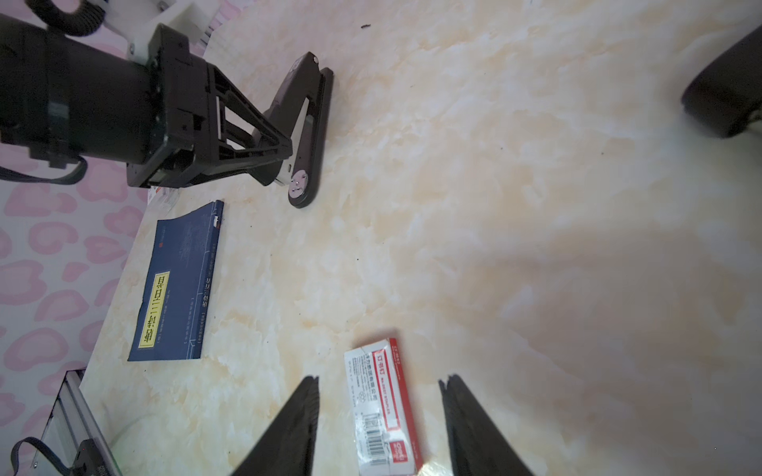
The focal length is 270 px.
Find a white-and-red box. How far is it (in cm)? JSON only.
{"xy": [385, 428], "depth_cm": 16.2}
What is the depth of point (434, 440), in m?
0.16
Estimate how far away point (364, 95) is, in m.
0.27
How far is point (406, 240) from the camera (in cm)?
19.9
